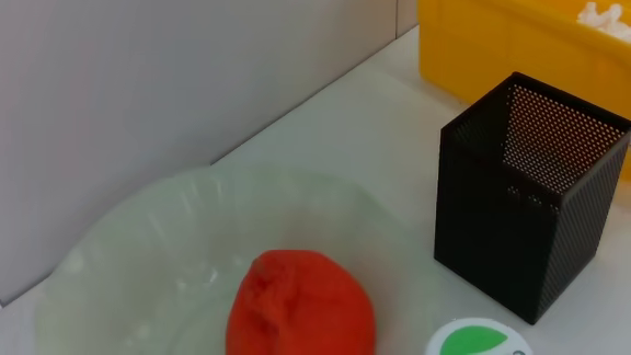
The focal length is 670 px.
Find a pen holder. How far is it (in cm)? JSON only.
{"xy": [527, 195], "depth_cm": 33.6}
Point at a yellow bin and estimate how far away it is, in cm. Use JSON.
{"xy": [511, 15], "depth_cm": 45.2}
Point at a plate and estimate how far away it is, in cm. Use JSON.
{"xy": [149, 267], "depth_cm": 41.5}
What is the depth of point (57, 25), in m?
0.38
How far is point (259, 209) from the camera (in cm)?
43.3
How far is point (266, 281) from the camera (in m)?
0.34
